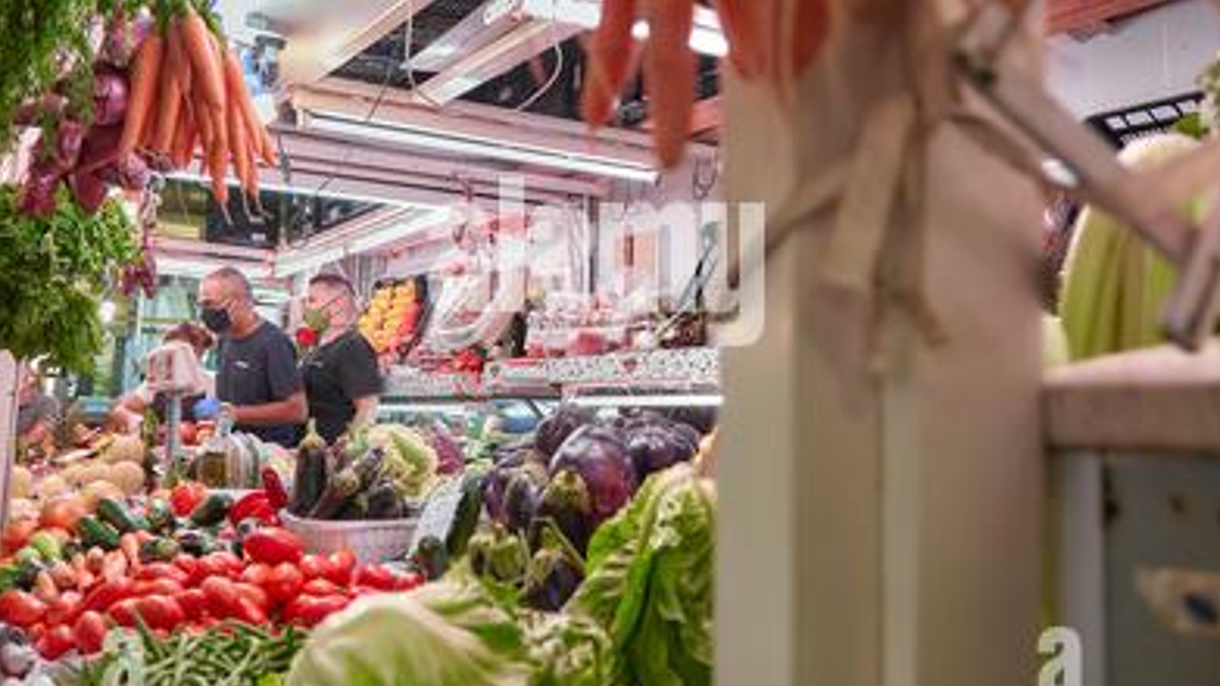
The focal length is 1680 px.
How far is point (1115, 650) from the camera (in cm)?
193.0
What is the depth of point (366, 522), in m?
4.086
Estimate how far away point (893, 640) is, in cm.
190.4
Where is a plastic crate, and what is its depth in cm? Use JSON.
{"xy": [354, 534], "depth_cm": 404.6}
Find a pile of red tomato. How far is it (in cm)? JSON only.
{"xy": [201, 594], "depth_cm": 341.5}
